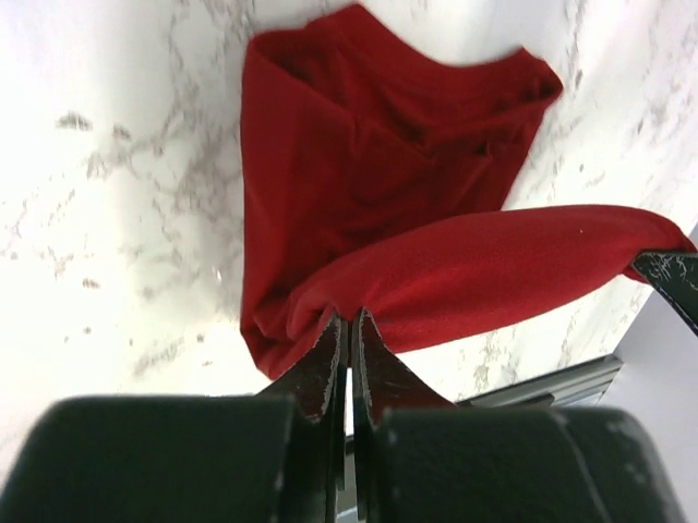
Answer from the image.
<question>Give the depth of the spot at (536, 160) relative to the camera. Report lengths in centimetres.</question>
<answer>37.3 centimetres</answer>
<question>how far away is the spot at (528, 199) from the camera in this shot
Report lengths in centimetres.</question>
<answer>39.7 centimetres</answer>
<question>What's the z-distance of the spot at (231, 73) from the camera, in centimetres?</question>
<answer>22.1 centimetres</answer>
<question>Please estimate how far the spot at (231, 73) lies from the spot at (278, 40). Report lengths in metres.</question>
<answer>0.030 metres</answer>
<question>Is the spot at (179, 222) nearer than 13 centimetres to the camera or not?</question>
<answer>No</answer>
